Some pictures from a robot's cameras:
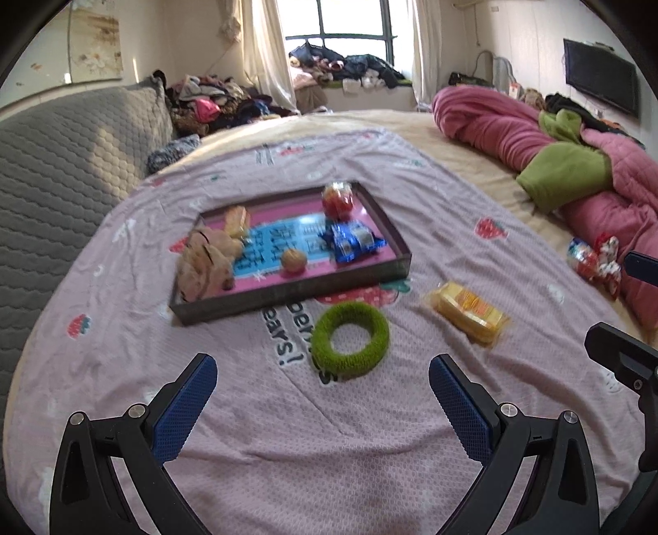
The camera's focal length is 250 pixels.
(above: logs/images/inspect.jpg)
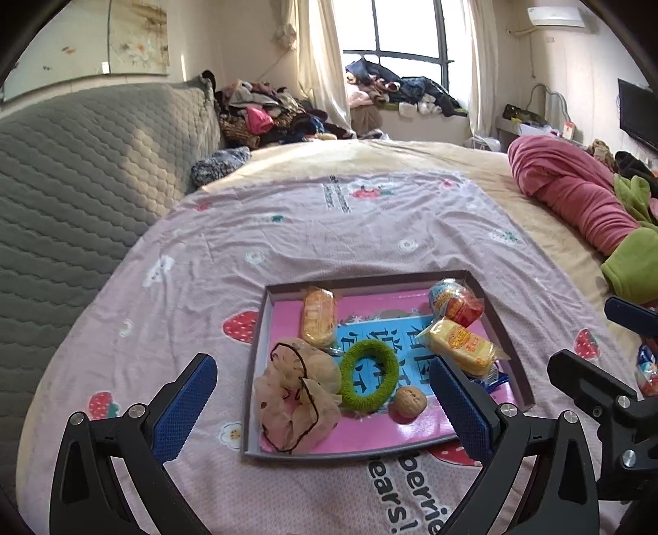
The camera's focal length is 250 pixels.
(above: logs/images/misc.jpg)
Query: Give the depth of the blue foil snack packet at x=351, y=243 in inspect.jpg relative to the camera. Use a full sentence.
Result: The range from the camera to the blue foil snack packet at x=351, y=243 in inspect.jpg is 32.0 cm.
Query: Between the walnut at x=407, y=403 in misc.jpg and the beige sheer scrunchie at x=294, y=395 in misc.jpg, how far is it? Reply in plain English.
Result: Straight-line distance, the beige sheer scrunchie at x=294, y=395 in misc.jpg to the walnut at x=407, y=403 in misc.jpg: 10.8 cm.
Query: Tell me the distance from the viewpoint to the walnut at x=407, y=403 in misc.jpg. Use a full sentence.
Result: The walnut at x=407, y=403 in misc.jpg sits 21.5 cm from the camera.
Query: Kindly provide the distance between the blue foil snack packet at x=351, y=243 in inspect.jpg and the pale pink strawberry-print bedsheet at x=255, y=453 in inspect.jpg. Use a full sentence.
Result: The direct distance between the blue foil snack packet at x=351, y=243 in inspect.jpg and the pale pink strawberry-print bedsheet at x=255, y=453 in inspect.jpg works out to 25.9 cm.
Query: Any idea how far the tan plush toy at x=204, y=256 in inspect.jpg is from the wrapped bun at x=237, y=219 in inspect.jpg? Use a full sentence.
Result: The segment joining the tan plush toy at x=204, y=256 in inspect.jpg and the wrapped bun at x=237, y=219 in inspect.jpg has a length of 11.3 cm.
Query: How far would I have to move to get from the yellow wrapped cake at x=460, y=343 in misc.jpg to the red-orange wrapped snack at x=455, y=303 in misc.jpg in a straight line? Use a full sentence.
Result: Measured in 3D, the distance from the yellow wrapped cake at x=460, y=343 in misc.jpg to the red-orange wrapped snack at x=455, y=303 in misc.jpg is 6.2 cm.
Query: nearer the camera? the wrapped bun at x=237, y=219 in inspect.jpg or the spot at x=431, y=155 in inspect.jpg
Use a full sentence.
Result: Between the wrapped bun at x=237, y=219 in inspect.jpg and the spot at x=431, y=155 in inspect.jpg, the one that comes first in depth is the wrapped bun at x=237, y=219 in inspect.jpg.
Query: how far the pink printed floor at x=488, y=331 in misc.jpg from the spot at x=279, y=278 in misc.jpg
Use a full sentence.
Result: The Euclidean distance from the pink printed floor at x=488, y=331 in misc.jpg to the spot at x=279, y=278 in misc.jpg measures 31.9 cm.
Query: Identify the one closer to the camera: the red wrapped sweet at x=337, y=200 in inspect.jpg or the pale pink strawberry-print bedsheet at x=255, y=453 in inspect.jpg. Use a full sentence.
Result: For the red wrapped sweet at x=337, y=200 in inspect.jpg versus the pale pink strawberry-print bedsheet at x=255, y=453 in inspect.jpg, closer to the camera is the pale pink strawberry-print bedsheet.
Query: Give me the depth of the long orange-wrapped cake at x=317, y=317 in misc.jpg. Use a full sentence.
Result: The distance from the camera to the long orange-wrapped cake at x=317, y=317 in misc.jpg is 30.7 cm.
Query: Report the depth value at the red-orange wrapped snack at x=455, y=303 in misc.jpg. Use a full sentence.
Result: From the lens, the red-orange wrapped snack at x=455, y=303 in misc.jpg is about 27.6 cm away.
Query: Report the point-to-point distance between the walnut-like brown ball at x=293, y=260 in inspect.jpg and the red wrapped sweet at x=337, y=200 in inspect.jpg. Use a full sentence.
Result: Going straight from the walnut-like brown ball at x=293, y=260 in inspect.jpg to the red wrapped sweet at x=337, y=200 in inspect.jpg covers 12.5 cm.
